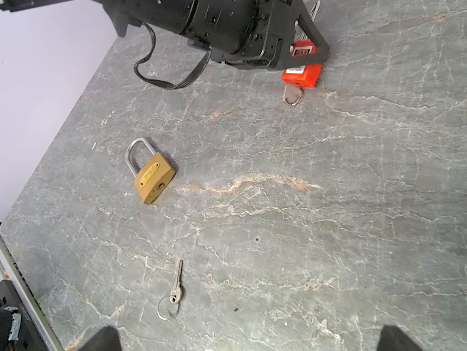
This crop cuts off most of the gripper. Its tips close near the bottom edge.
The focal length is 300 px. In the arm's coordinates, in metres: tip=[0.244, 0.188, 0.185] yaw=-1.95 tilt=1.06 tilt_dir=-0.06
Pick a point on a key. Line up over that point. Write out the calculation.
Key: pixel (293, 95)
Where the gripper would land: (357, 346)
Gap right in the picture ≈ -0.030 m
Gap up in the picture ≈ 0.244 m
Picture right, in the arm's axes = (cos(yaw), sin(yaw)) = (cos(-1.95), sin(-1.95)) = (-0.370, -0.929)
Picture up, in the arm's axes = (-sin(yaw), cos(yaw)) = (0.929, -0.370)
Move = gap right * picture right + gap up * picture up = -0.030 * (-0.370, -0.929) + 0.244 * (0.929, -0.370) = (0.238, -0.062) m
New position = tip + move = (0.244, 0.188) + (0.238, -0.062) = (0.482, 0.126) m
Distance to move = sqrt(0.238^2 + (-0.062)^2) = 0.246 m
Lined up before the move (within 0.02 m)? 0.246 >= 0.02, so no
